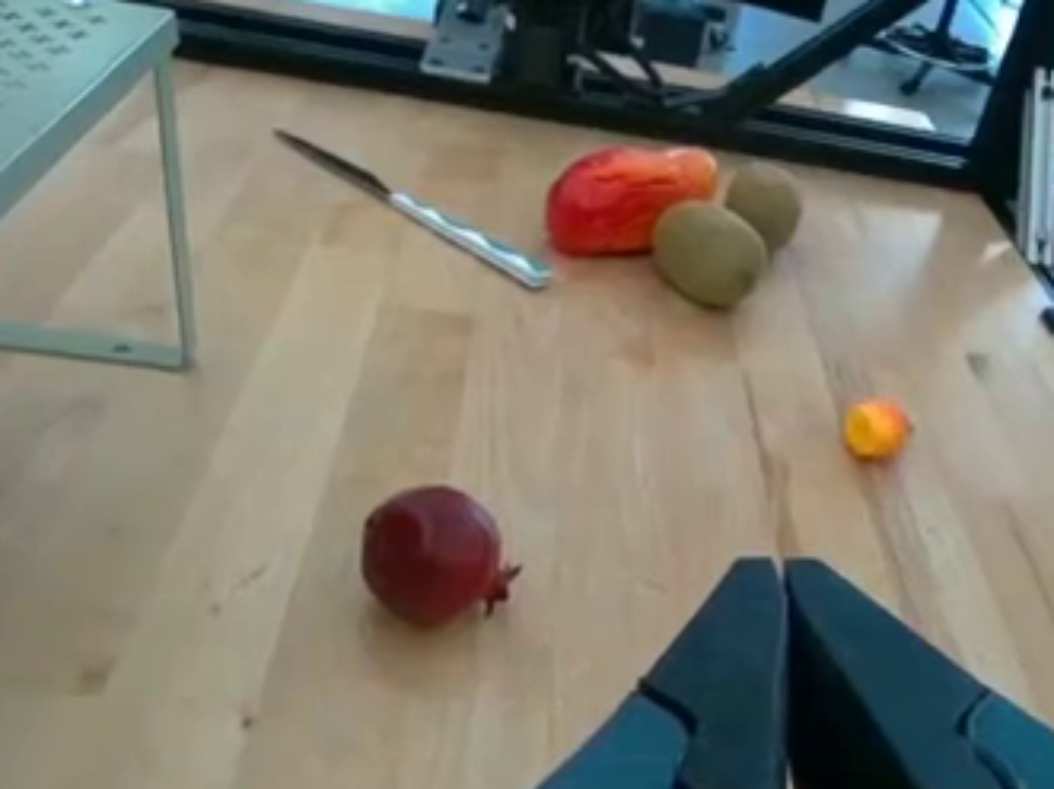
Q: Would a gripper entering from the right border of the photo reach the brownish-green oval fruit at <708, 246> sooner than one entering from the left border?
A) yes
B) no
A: A) yes
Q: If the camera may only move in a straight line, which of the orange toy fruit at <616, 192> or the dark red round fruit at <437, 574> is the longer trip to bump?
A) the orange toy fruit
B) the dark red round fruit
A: A) the orange toy fruit
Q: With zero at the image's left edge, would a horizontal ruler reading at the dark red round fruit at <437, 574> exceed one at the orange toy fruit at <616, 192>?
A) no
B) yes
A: A) no
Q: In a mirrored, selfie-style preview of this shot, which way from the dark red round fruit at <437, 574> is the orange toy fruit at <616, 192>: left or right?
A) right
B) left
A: B) left
